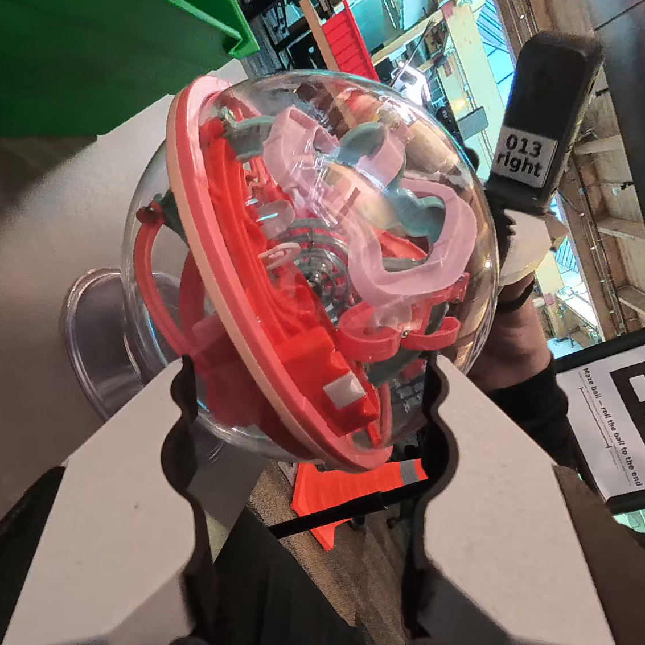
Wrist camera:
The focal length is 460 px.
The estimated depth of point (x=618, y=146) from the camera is 5170 mm.
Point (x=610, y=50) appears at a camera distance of 3799 mm.
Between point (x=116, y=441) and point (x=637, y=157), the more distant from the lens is point (x=637, y=157).
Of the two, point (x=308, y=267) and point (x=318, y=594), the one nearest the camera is point (x=308, y=267).
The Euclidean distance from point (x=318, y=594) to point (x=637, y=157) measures 4528 mm.
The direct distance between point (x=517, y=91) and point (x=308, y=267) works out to 245 mm.
